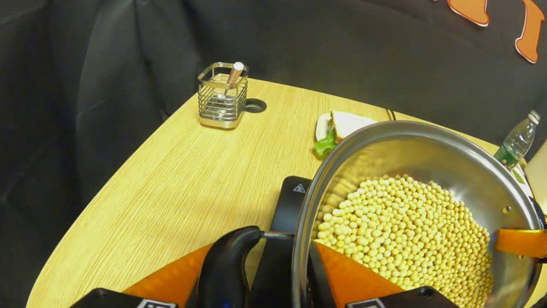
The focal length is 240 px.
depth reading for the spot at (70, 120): 0.440 meters
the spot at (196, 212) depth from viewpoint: 0.289 meters
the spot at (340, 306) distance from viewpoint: 0.072 meters
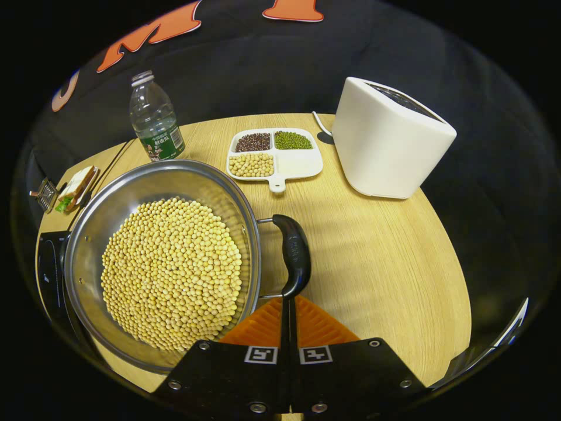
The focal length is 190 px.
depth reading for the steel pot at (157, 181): 0.230 meters
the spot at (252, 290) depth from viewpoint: 0.138 meters
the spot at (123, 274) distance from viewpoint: 0.178 meters
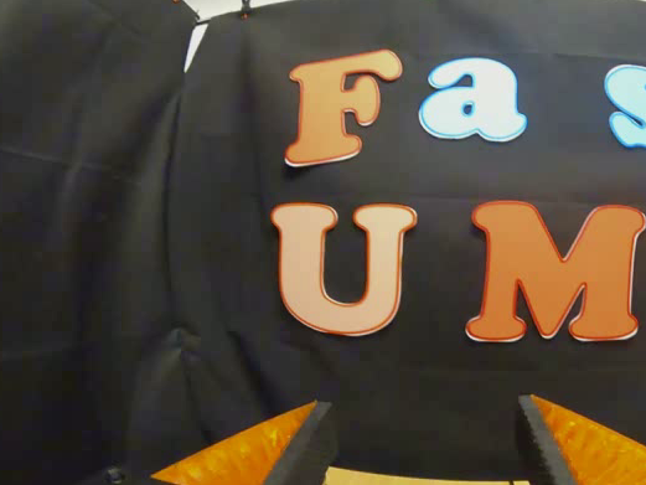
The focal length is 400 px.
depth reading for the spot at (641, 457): 0.067 meters
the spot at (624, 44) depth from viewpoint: 0.454 meters
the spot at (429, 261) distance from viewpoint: 0.573 meters
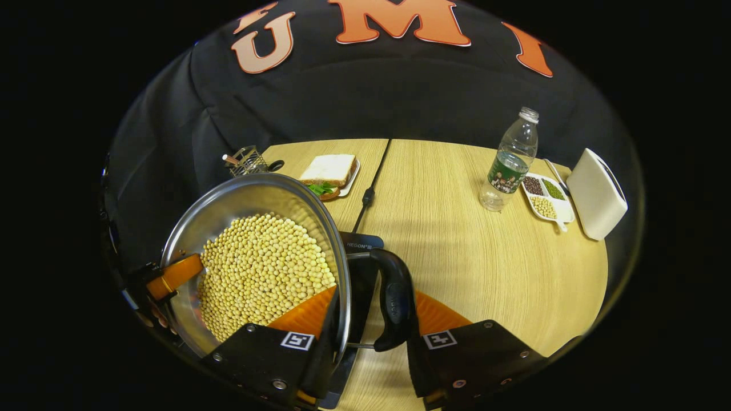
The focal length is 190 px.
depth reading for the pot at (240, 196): 0.201 meters
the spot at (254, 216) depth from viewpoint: 0.221 meters
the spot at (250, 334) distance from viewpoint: 0.064 meters
